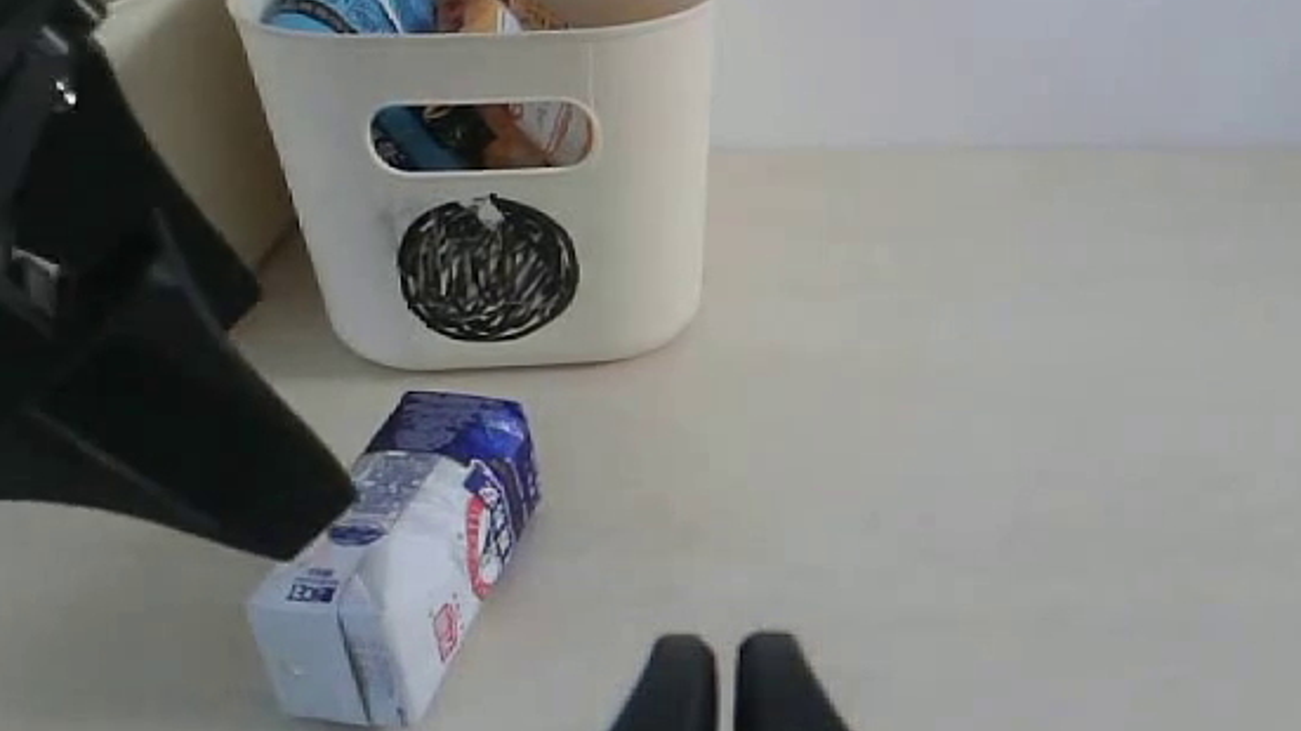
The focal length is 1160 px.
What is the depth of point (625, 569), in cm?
38.6
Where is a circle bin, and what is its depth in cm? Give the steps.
Location: (602, 286)
Opposite edges: (272, 128), (708, 128)
Size in pixels = 708 - 272 = 436 px
Actual size ~ 15.8 cm
Depth = focal length * actual size / size in pixels = 1160 * 15.8 / 436 = 42.0 cm
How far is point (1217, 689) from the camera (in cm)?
34.6
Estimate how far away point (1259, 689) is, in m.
0.346
